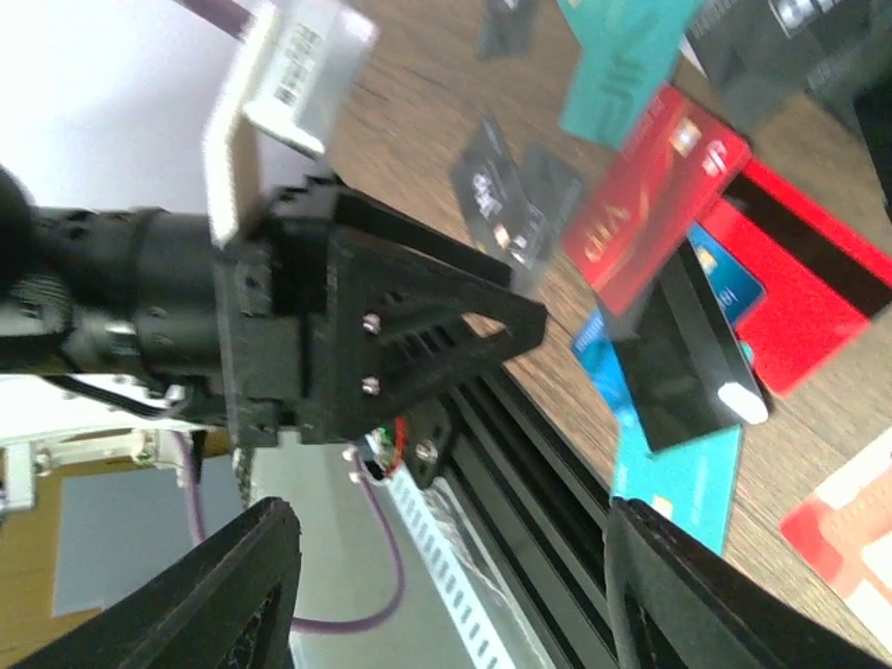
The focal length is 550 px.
the teal credit card located at (686, 480) forward separation from the gripper tips along the gripper's axis: 10 cm.
finger alignment to the black card located at (506, 28): Right by 3 cm, up by 10 cm.
the teal credit card located at (686, 480) side relative to gripper (left/right): Right.
forward distance from the jaw tips along the gripper's axis to the black card located at (506, 28): 29 cm.
